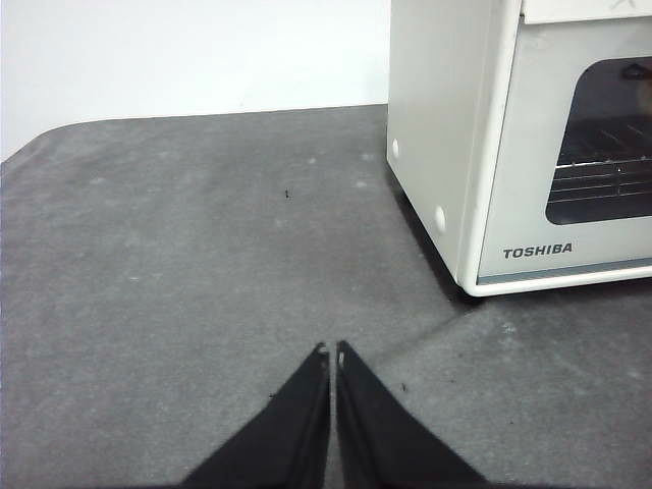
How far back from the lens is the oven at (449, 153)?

0.273 m.

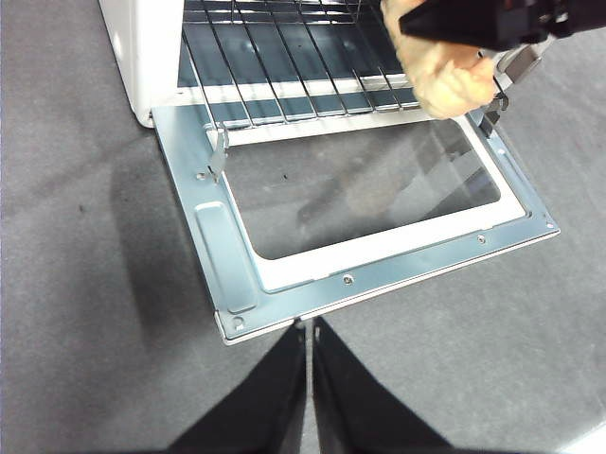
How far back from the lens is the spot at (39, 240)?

0.267 m.

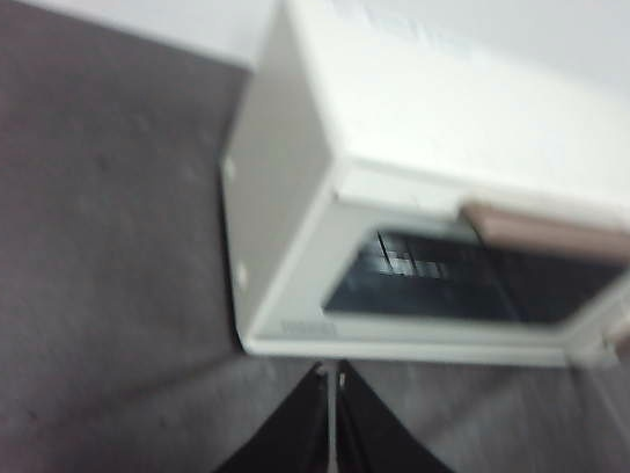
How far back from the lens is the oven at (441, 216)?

0.294 m.

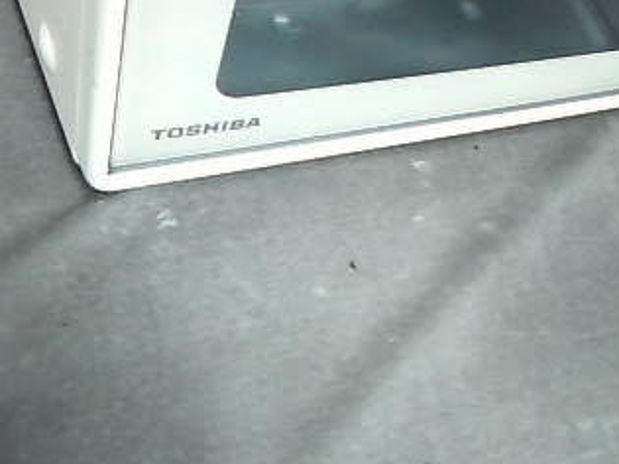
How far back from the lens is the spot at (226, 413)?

0.340 m.

